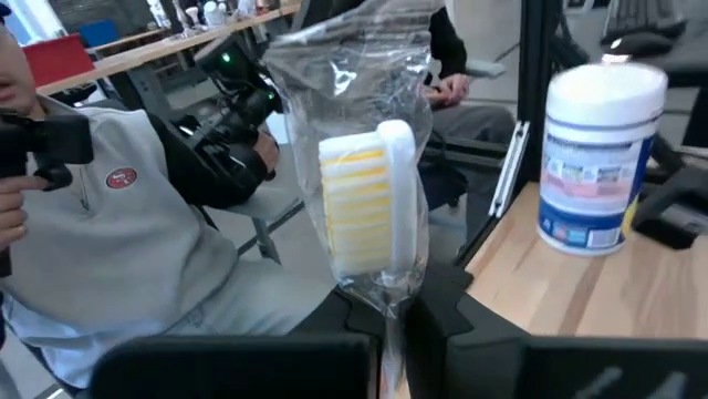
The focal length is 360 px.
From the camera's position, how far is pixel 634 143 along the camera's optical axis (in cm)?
36.4

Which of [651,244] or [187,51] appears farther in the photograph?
[187,51]

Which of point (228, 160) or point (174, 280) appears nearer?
point (228, 160)

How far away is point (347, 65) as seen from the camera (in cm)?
8.5

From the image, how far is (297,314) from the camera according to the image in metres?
0.781

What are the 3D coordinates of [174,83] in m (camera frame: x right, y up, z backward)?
(-1.559, 1.013, -3.089)

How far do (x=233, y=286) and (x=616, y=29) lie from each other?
1099mm

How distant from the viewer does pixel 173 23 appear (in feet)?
8.976

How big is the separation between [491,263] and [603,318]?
0.136m

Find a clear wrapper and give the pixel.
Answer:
(365, 190)

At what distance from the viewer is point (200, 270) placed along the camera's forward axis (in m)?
0.777

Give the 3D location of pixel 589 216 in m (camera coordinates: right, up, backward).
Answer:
(0.278, -0.019, -0.422)

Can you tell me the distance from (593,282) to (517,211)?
0.514 feet

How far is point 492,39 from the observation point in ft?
12.273

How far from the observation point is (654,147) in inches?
18.63

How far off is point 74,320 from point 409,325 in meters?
0.775

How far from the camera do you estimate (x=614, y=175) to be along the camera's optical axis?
1.267 feet

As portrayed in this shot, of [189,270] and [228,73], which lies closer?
[228,73]
